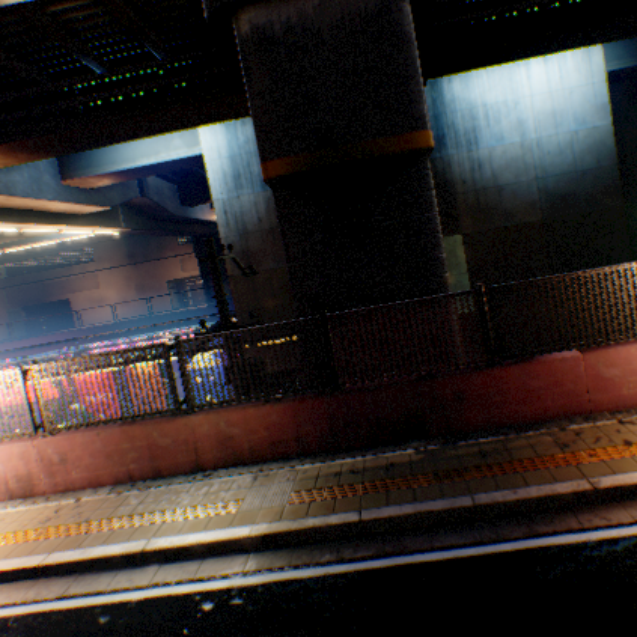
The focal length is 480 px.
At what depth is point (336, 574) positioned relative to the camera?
214 inches

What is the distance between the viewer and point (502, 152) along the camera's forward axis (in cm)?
1709

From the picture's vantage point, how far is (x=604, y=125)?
1644 cm

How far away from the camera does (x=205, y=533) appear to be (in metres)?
6.45

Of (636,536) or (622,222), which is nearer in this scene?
(636,536)

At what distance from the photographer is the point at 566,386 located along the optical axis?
7.28 metres

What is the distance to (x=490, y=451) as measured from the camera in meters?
6.93

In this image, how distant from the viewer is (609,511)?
17.6 ft

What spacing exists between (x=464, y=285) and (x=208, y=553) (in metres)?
14.3

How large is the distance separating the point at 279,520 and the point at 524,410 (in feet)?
13.2

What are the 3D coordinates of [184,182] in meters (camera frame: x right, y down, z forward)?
(-8.30, -8.56, 30.33)

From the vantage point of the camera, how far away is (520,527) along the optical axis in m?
5.44

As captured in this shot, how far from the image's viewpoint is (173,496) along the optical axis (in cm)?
774

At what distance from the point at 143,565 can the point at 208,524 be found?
852mm

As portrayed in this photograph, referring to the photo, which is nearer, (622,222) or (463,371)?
(463,371)

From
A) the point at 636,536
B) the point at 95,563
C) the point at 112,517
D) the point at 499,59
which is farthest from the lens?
the point at 499,59

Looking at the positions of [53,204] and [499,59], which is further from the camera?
[53,204]

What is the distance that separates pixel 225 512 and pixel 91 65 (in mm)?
11872

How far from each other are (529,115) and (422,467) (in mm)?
15139

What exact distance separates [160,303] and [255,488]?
50.1m

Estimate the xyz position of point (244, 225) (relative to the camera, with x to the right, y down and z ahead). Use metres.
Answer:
(-2.83, -3.69, 18.87)

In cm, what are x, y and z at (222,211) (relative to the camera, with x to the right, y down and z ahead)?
(-371, -422, 1892)

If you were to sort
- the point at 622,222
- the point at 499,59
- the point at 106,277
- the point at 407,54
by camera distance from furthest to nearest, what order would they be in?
the point at 106,277 > the point at 622,222 > the point at 499,59 > the point at 407,54
